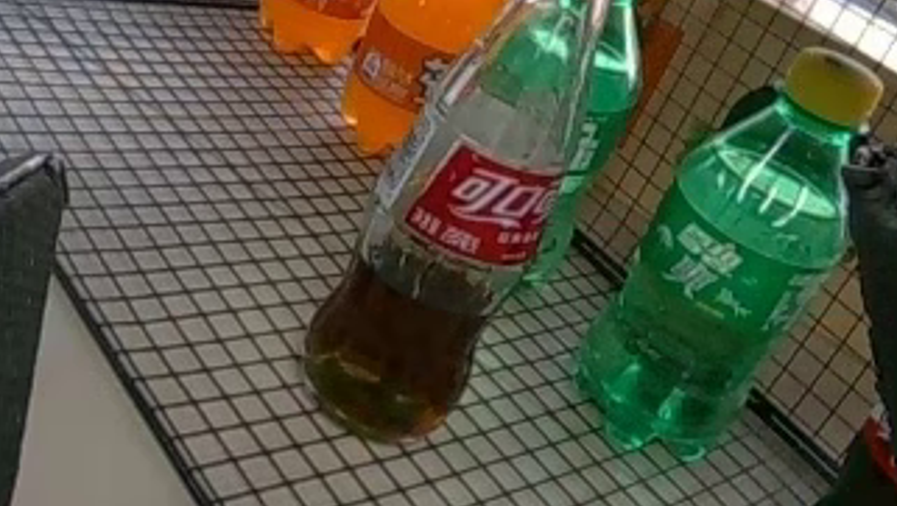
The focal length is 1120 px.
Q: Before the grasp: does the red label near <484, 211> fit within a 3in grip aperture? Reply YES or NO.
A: YES
